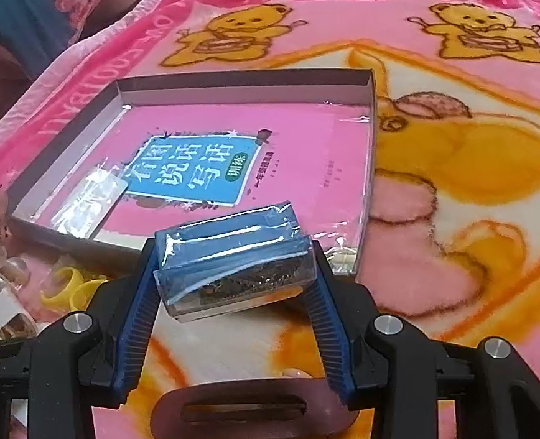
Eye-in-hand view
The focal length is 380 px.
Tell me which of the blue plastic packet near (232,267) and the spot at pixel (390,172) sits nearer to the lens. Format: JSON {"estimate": "blue plastic packet near (232,267)"}
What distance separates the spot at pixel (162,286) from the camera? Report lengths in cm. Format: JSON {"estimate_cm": 10.0}
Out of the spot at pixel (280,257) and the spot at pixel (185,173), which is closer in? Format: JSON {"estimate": "spot at pixel (280,257)"}
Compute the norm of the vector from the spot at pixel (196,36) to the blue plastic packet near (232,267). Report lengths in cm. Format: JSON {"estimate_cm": 54.9}
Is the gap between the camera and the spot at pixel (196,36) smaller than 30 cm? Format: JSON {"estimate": false}
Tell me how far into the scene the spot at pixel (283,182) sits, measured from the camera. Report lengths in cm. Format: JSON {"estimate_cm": 29.9}
